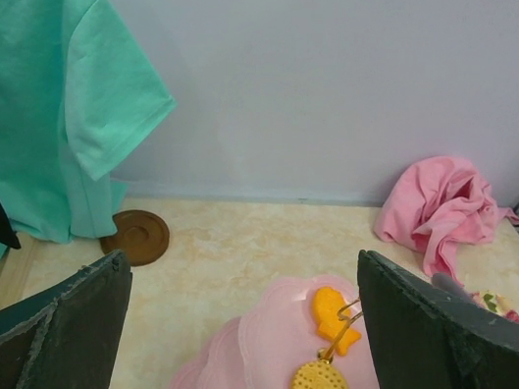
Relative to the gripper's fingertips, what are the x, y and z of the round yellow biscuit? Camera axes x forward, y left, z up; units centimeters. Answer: 19.1, -6.0, -12.2
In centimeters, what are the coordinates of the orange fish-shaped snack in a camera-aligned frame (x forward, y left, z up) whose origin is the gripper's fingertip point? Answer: 23.6, -7.6, -6.7
